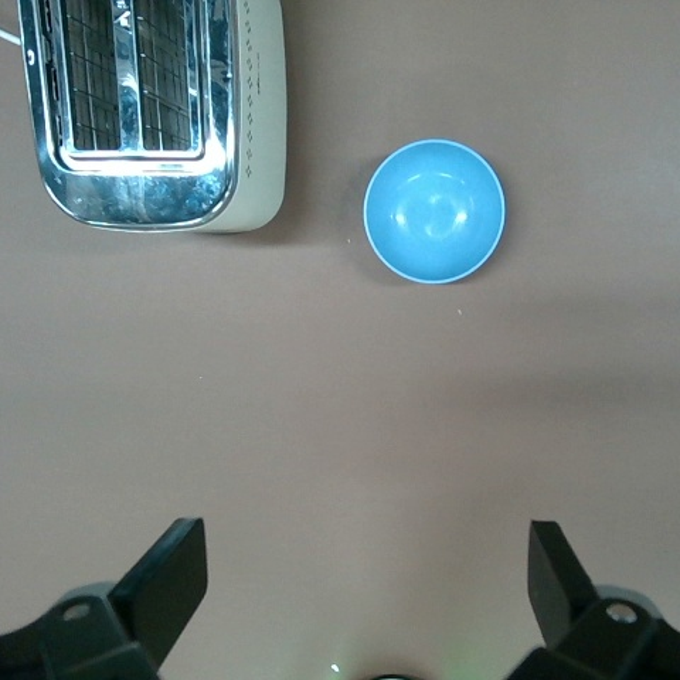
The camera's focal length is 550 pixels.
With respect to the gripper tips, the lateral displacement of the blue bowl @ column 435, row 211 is 0.044 m right.
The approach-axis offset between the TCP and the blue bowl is 0.406 m.
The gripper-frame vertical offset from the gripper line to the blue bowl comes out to 0.163 m up.
